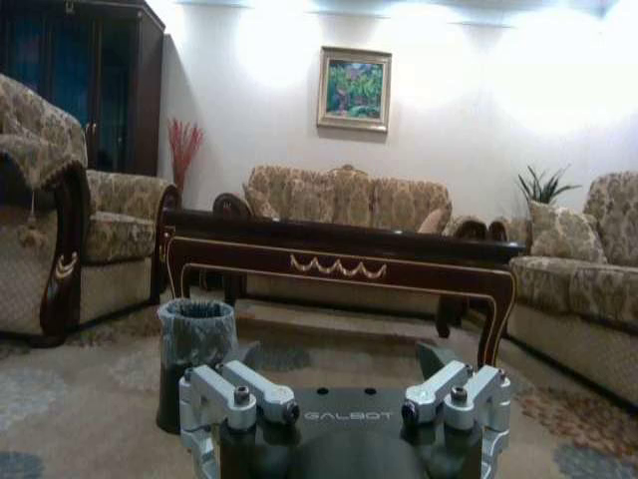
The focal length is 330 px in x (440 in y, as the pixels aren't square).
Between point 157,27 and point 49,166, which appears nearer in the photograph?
point 49,166

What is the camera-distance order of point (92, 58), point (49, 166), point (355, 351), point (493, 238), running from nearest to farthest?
point (49, 166) → point (355, 351) → point (493, 238) → point (92, 58)

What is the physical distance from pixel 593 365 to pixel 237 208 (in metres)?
2.32

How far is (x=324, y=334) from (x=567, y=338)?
1304mm

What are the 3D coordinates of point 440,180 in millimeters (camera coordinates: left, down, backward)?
(-1278, -527, -3507)

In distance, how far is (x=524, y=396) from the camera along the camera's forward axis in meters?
1.41

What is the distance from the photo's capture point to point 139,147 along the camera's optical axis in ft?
10.97

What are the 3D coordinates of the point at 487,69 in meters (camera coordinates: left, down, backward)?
(-1.785, -1.419, -3.468)

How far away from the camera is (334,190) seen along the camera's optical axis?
3266mm

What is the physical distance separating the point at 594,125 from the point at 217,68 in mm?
4080

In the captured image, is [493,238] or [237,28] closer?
[493,238]

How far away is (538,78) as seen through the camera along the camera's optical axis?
135.21 inches

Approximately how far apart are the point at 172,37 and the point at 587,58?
451.5 centimetres

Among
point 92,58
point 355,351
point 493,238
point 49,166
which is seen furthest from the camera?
point 92,58

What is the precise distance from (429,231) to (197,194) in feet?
8.14

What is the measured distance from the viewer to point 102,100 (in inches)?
130.01

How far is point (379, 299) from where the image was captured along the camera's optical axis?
258.7 cm

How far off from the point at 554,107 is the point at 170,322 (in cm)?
403.8

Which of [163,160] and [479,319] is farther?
[163,160]

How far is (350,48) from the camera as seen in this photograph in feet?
11.56

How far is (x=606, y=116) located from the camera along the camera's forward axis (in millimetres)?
3227

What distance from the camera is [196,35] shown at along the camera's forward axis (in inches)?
142.38

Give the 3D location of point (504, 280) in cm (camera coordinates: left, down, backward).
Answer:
(-84.0, 12.5, -148.1)
